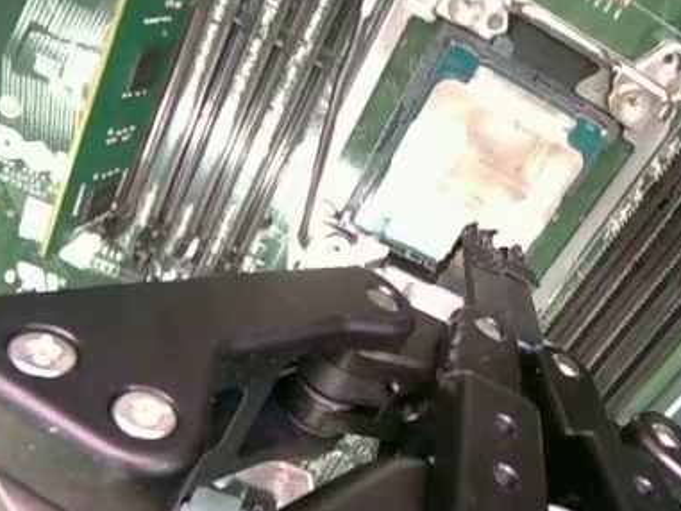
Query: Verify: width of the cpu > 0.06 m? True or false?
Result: false
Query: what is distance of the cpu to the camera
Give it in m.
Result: 0.18 m
